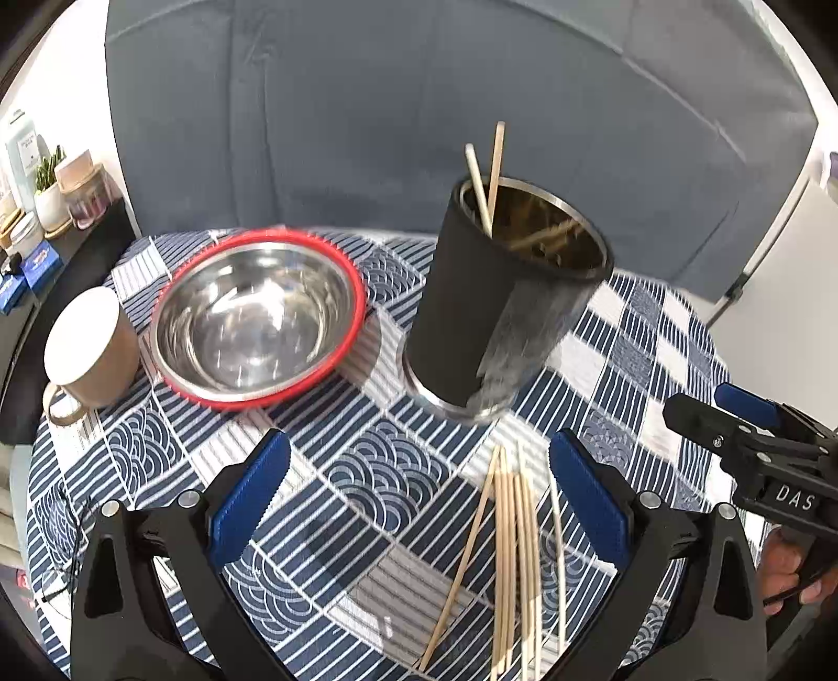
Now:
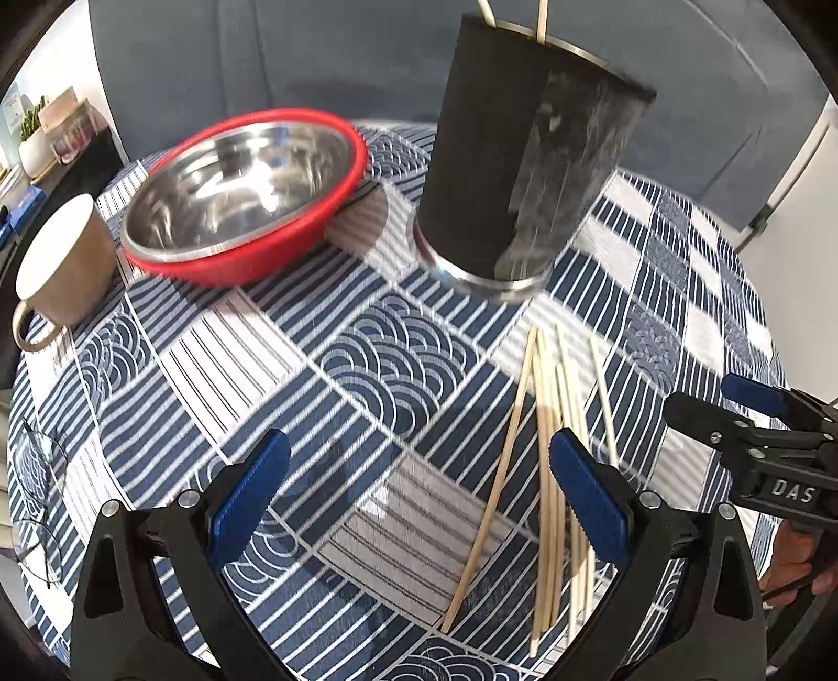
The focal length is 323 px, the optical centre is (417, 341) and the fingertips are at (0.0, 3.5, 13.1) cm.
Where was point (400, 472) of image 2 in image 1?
[389, 559]
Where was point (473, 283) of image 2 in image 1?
[449, 411]
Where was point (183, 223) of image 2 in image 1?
[203, 338]
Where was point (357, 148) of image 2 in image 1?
[358, 291]
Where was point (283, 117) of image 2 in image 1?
[292, 240]
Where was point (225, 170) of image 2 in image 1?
[239, 286]
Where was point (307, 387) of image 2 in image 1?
[317, 494]
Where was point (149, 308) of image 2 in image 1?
[176, 409]
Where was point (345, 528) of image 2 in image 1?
[348, 596]
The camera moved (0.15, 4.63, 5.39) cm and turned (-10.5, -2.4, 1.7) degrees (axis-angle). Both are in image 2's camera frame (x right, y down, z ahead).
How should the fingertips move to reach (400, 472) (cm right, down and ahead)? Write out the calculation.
Match in image 1: (389, 559)
Lens distortion: too large to triangulate
Depth ≈ 15.7 cm
Right of the camera ≈ -0.9 cm
Down from the camera ≈ 6.8 cm
Offset = (right, down, depth) − fingertips = (-0.9, 6.8, 15.7) − (0.0, 3.5, 13.1) = (-0.9, 3.3, 2.6) cm
Would closing now pinch that exact spot? no
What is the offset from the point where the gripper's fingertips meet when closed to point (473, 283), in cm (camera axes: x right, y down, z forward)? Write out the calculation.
Match in image 1: (449, 411)
Lens distortion: small
With the camera's turn undone = (449, 411) rotated by (10.5, 2.4, -1.7) degrees = (463, 350)
Parallax in y = 350 − 283 = 67 px
Pixels from centre = 350 − 341 = 9 px
Depth = (focal length × move down − pixels from centre × move ahead) ÷ parallax = (323 × 4.63 − 9 × 5.39) ÷ 67 = (1495.49 − 48.51) ÷ 67 = 1446.98 ÷ 67 = 21.6 cm
Right of the camera = (x − centre x) × depth ÷ focal length = (473 − 417) × 21.6 ÷ 323 = 3.7 cm
Down from the camera = (y − centre y) × depth ÷ focal length = (283 − 341) × 21.6 ÷ 323 = -3.9 cm
Offset = (right, down, depth) − fingertips = (3.7, -3.9, 21.6) − (0.0, 3.5, 13.1) = (3.7, -7.4, 8.5) cm
Would closing now pinch that exact spot? no
